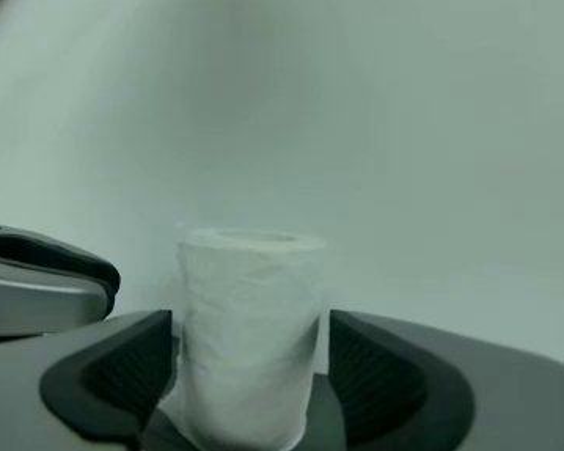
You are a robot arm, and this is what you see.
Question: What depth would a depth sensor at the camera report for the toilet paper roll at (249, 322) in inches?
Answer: 3.0 in.

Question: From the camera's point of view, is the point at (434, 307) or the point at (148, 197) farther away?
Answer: The point at (148, 197).

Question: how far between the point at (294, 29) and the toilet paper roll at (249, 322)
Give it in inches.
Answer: 8.4 in.

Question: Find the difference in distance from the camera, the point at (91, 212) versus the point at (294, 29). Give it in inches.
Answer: 1.6 in.

